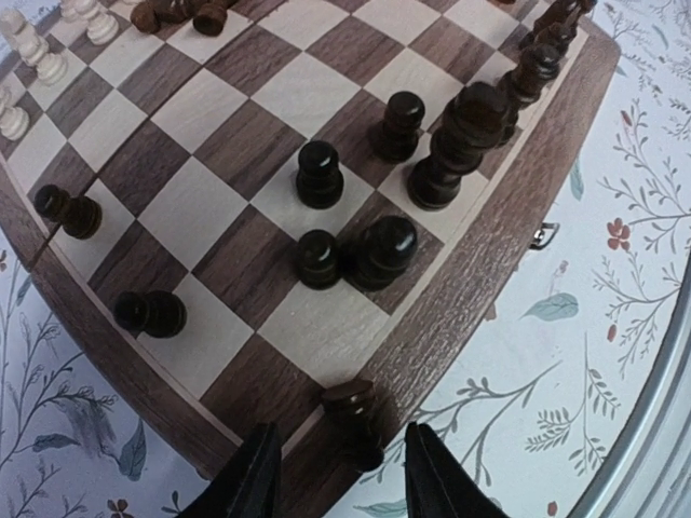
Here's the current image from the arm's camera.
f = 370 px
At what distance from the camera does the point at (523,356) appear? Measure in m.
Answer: 0.137 m
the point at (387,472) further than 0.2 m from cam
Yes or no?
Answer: no
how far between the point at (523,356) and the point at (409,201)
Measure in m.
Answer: 0.082 m
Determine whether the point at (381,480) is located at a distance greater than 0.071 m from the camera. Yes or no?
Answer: yes
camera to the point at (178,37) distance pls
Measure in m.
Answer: 0.134 m
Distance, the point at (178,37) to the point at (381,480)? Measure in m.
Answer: 0.206 m
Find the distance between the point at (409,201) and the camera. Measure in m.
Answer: 0.123 m
